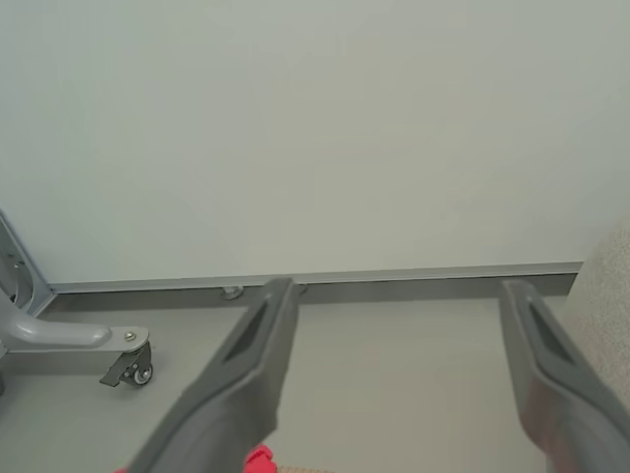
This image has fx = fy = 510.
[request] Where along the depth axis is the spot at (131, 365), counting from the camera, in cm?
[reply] 73.6
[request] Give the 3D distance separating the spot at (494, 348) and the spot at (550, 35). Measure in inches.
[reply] 16.0
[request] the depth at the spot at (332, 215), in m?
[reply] 0.714
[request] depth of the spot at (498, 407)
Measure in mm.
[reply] 601
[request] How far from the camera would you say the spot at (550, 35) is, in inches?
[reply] 21.0
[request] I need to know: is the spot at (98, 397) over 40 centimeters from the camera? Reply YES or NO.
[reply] YES.
